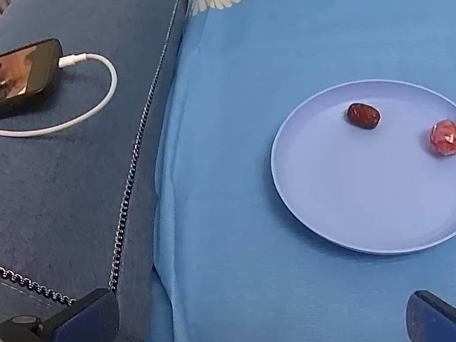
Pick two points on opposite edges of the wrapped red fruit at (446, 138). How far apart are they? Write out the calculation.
True span ~ 3.3 cm
Edge pixels: (446, 119), (446, 156)
Span in the image = 156 - 119 = 37 px
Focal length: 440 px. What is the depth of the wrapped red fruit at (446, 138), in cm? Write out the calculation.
Distance = focal length * true span / span in the image = 440 * 3.3 / 37 = 39.2 cm
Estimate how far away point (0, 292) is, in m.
0.23
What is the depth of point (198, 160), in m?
0.43
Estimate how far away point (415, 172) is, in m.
0.38
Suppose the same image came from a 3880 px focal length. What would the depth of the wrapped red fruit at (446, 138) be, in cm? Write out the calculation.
Distance = focal length * true span / span in the image = 3880 * 3.3 / 37 = 346.1 cm
